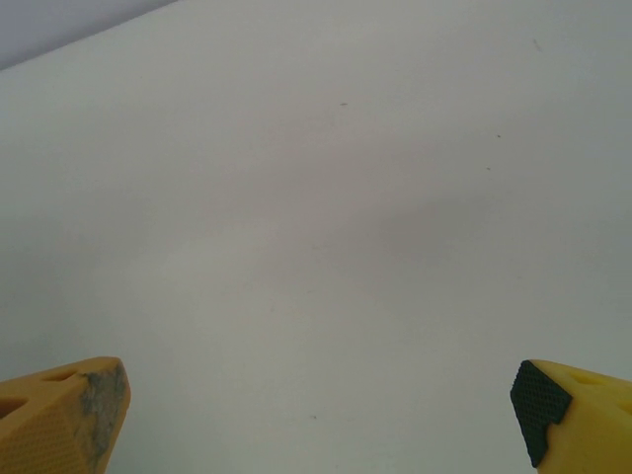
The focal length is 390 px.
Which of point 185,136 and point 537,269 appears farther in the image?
point 185,136

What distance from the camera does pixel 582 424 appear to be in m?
0.07

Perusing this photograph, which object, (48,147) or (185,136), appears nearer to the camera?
(185,136)

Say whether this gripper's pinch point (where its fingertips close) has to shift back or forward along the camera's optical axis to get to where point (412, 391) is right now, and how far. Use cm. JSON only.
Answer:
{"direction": "forward", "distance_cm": 14.0}

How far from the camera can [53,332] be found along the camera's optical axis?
322 mm

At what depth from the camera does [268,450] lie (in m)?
0.24

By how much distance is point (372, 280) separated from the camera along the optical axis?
10.50 inches

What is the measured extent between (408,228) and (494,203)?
60 millimetres

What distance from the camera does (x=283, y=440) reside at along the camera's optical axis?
0.24m

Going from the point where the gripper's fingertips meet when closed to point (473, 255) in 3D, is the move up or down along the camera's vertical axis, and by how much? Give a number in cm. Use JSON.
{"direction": "up", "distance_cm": 2.3}

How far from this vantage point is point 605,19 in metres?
0.30

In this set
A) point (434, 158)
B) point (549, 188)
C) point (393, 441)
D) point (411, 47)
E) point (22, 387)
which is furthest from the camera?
point (411, 47)

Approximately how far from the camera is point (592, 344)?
0.22m

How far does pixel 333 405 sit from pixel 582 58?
12.25 inches

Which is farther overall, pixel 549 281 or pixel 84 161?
pixel 84 161

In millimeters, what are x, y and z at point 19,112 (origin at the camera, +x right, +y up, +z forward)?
(-359, 150, 459)

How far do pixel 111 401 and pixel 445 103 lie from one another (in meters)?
0.30

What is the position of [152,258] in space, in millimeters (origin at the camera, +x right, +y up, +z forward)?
(-140, -18, 324)

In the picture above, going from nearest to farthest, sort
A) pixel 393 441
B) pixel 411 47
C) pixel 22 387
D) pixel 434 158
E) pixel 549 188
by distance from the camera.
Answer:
pixel 22 387 → pixel 393 441 → pixel 549 188 → pixel 434 158 → pixel 411 47

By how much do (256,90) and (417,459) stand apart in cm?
32.7

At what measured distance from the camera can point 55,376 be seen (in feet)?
0.27

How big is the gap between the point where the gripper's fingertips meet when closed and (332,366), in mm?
166

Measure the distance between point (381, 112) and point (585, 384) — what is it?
0.28 meters

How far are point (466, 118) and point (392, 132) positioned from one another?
5.7cm

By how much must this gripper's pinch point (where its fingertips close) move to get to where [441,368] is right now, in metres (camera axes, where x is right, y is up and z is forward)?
(0.074, -0.045, 0.140)

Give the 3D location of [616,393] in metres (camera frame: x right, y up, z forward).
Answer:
(0.057, -0.030, 0.072)

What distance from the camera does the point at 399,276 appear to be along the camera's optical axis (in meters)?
0.26
